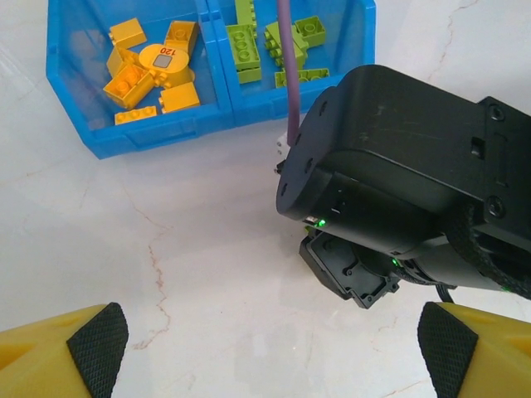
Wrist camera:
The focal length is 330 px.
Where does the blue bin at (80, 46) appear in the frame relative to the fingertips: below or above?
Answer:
above
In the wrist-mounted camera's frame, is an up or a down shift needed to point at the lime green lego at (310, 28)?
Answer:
up
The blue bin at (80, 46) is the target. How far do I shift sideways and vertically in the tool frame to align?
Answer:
left 7.9 inches; up 2.7 inches
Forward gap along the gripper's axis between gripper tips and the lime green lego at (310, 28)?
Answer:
15.8 inches
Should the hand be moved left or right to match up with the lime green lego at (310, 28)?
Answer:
right
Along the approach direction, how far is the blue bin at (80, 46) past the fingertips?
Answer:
12.1 inches
